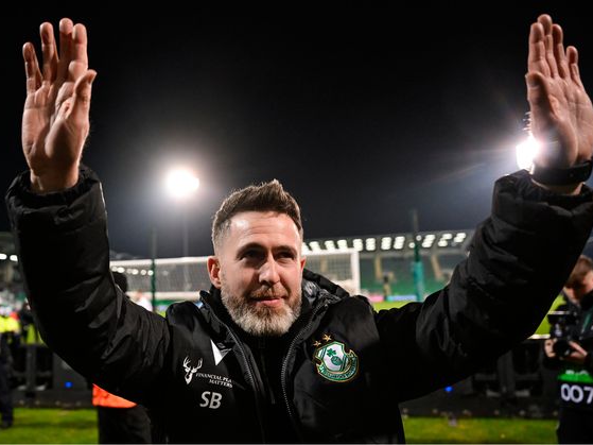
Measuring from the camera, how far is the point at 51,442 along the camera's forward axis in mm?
7814

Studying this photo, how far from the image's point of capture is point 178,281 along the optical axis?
16292mm

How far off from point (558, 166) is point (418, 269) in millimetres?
8656

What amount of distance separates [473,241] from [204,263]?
47.9 feet

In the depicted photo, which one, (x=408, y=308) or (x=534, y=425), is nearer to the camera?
(x=408, y=308)

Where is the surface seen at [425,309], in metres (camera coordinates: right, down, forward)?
(0.54, 0.36, 1.92)

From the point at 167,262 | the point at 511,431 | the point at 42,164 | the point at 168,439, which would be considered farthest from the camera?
the point at 167,262

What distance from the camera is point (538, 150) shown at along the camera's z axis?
1.60 m

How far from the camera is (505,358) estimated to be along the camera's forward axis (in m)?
8.97

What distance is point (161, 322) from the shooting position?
6.48 feet

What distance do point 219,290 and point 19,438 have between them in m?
8.24

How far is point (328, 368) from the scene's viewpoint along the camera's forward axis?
5.94 ft

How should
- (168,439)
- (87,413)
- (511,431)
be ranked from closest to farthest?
(168,439), (511,431), (87,413)

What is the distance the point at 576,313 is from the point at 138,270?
550 inches

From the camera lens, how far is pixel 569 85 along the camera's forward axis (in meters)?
1.66

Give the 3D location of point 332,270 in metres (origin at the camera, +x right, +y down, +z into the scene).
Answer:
(1.17, 1.55, 14.93)

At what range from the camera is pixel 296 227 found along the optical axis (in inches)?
85.6

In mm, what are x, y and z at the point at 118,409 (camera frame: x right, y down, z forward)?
(-2115, 2216, 5415)

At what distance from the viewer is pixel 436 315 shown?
1.82 metres

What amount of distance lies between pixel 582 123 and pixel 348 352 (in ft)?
3.93

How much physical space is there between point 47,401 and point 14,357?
128cm

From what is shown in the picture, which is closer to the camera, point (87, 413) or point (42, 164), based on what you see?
point (42, 164)

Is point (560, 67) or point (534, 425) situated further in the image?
point (534, 425)
